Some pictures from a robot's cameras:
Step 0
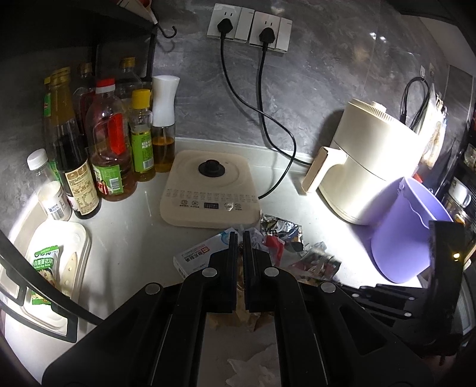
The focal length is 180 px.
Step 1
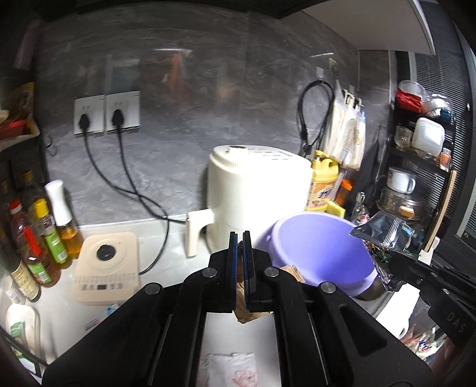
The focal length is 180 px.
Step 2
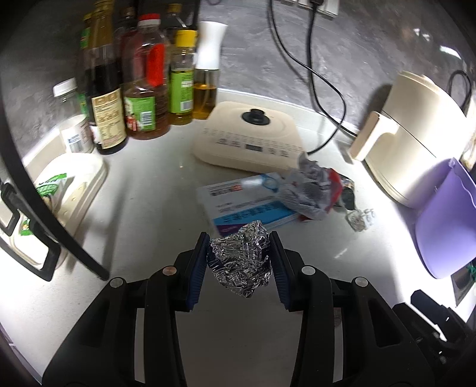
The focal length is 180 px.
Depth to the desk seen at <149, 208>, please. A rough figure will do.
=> about 19 cm
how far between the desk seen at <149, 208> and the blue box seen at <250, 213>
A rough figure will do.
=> about 11 cm
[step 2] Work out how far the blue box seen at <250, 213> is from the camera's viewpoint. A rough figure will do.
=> about 18 cm
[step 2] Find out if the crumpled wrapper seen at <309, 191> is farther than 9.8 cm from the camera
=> yes
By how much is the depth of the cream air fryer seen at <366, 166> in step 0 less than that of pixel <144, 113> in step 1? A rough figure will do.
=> 7 cm
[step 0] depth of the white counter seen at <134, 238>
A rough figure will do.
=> about 25 cm
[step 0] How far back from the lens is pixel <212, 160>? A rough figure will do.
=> about 38 cm
